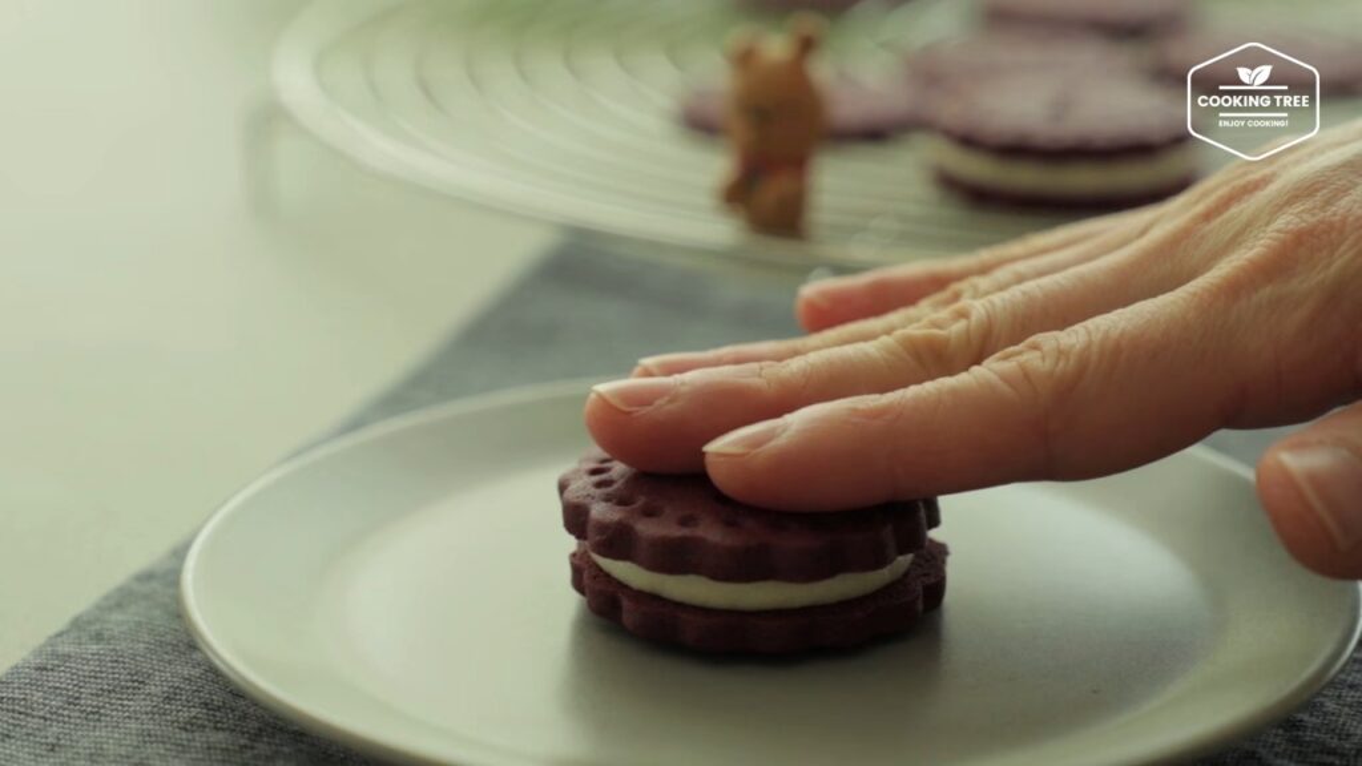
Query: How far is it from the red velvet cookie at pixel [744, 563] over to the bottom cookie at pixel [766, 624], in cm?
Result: 0.9 cm.
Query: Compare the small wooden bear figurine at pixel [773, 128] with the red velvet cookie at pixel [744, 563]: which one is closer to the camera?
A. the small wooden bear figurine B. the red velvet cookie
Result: B
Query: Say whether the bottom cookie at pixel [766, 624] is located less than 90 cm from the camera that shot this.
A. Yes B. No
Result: A
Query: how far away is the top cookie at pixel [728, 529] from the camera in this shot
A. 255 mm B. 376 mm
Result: B
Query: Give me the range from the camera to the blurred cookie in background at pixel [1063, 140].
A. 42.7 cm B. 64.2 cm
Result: B
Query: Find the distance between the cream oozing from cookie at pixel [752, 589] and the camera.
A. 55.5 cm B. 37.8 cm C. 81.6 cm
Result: B
